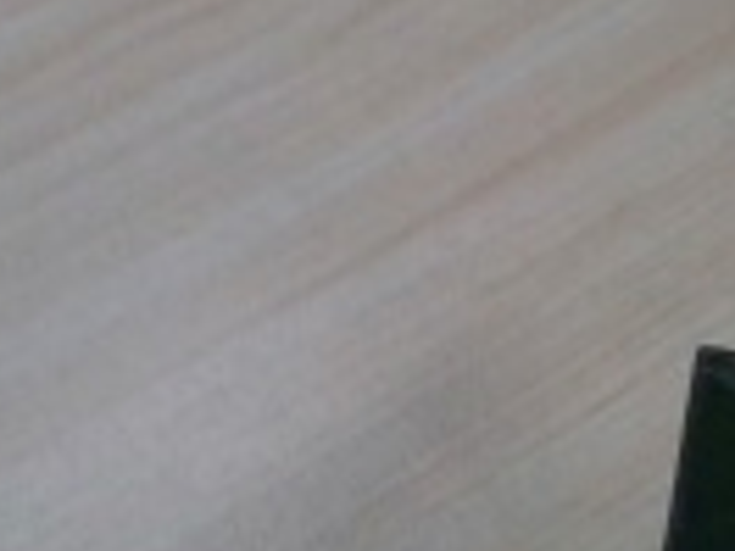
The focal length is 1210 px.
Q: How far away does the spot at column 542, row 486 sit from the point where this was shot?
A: approximately 13.1 cm
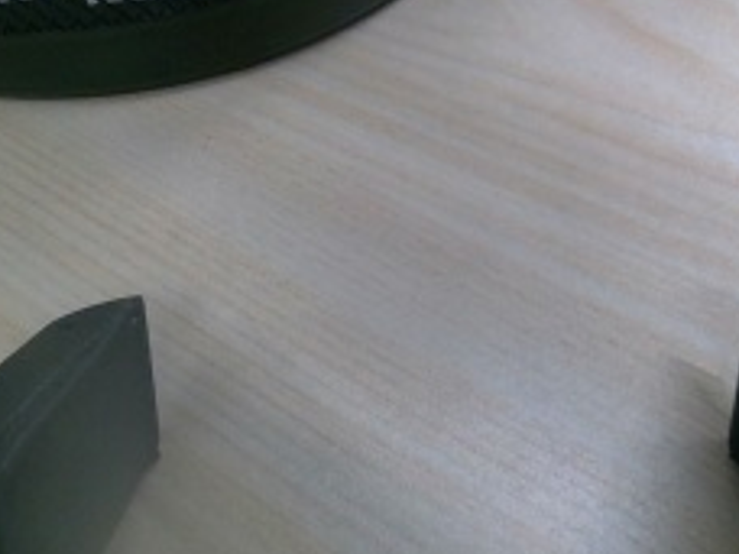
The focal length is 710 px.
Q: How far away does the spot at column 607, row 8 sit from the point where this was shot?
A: approximately 18.3 cm
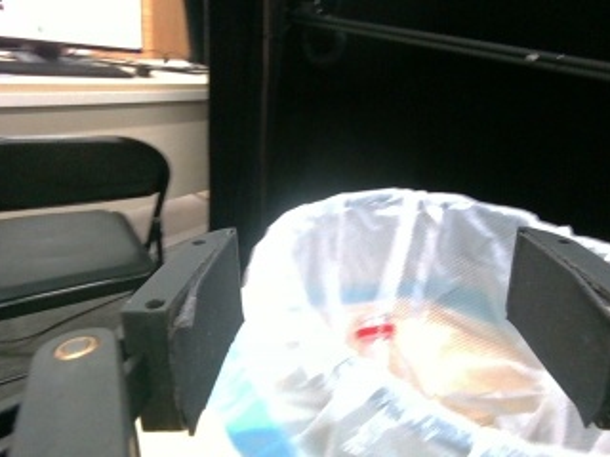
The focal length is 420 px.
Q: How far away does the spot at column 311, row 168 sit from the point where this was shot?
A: approximately 174.7 cm
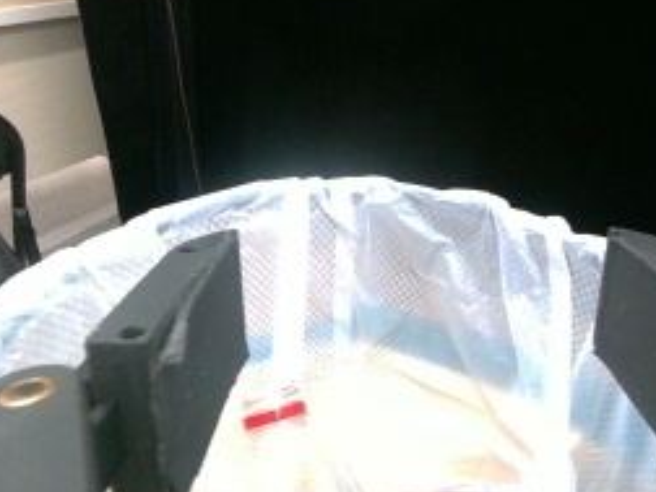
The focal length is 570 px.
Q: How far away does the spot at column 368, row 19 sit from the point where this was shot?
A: approximately 132.5 cm
